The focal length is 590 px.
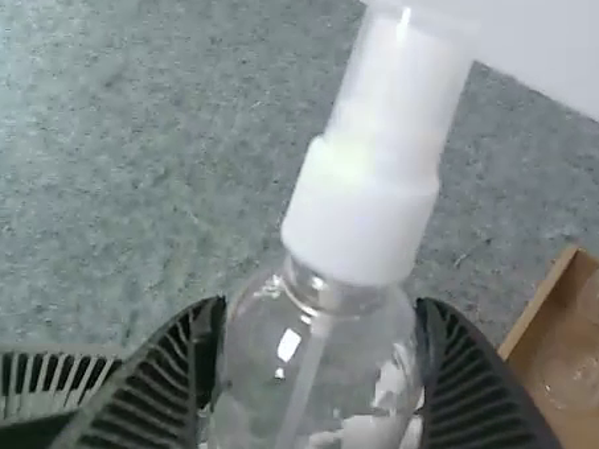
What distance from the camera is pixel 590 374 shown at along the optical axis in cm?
33.5

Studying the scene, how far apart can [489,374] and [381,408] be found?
0.03 metres

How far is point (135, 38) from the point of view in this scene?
1.634 ft

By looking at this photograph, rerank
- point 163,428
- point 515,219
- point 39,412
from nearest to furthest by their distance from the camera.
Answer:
point 163,428, point 39,412, point 515,219

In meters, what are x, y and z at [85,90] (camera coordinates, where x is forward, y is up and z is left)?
(0.462, 0.102, 0.162)

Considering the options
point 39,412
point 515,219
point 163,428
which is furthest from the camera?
point 515,219

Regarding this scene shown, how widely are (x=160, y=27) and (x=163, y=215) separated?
20.2cm

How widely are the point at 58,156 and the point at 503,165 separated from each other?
1.021 ft

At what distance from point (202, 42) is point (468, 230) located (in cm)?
26.4

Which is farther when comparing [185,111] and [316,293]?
[185,111]

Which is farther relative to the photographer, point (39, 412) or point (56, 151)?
point (56, 151)

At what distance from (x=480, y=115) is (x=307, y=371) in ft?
1.22

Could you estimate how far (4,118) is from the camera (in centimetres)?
45.1

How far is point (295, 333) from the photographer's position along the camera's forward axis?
12.0 cm

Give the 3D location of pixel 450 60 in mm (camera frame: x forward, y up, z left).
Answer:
(99, 28, -26)

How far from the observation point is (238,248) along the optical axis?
37.2 cm

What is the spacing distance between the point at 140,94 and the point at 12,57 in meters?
0.12

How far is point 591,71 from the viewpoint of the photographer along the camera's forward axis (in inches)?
16.93

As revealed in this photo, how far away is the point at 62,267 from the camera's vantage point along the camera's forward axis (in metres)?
0.37

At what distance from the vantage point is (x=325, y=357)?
0.391ft

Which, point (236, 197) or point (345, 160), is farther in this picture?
point (236, 197)

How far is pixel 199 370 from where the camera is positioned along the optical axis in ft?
0.38

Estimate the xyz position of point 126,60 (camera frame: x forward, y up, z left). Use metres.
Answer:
(0.482, 0.131, 0.137)
